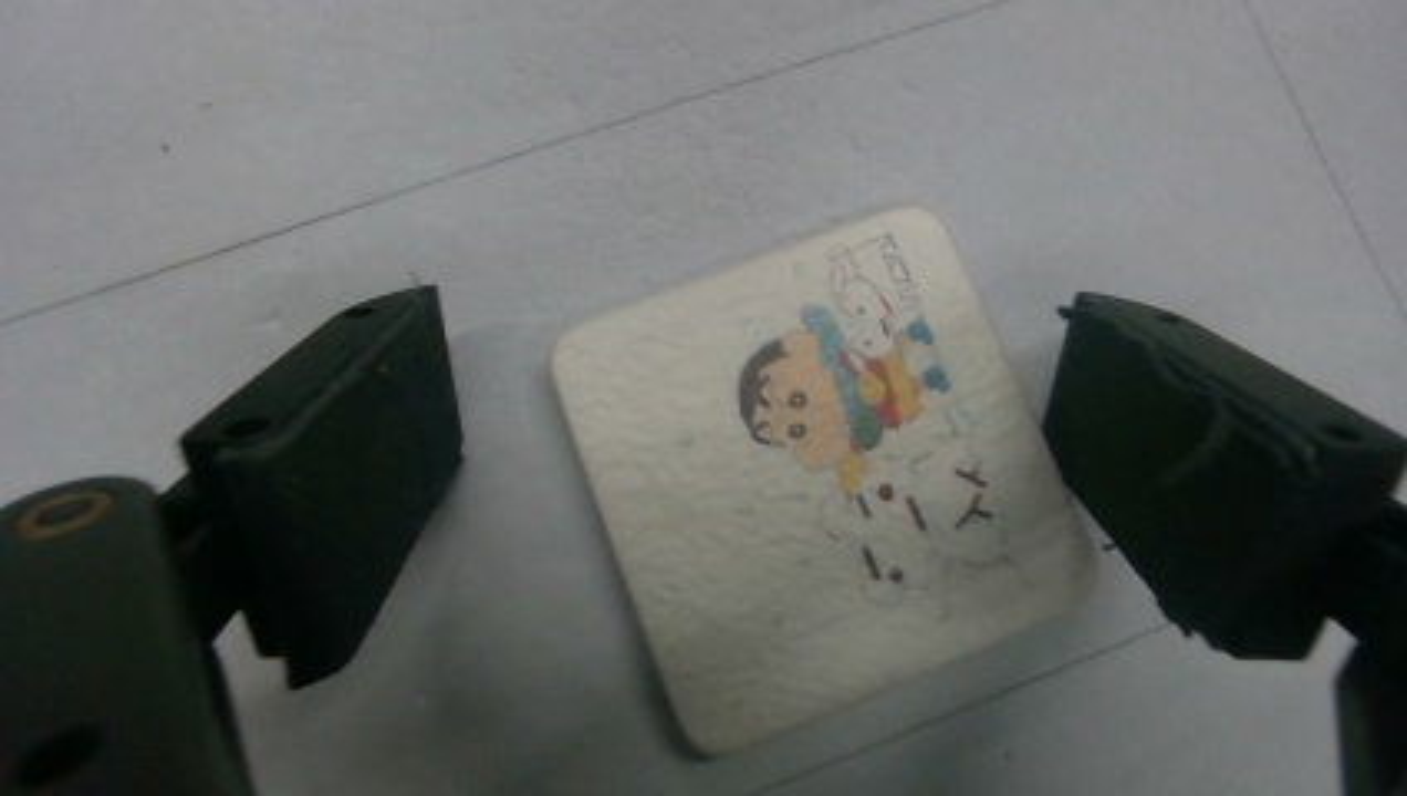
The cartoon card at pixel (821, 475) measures 5.8 cm across.
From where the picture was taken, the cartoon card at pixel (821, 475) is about 9.4 cm away.
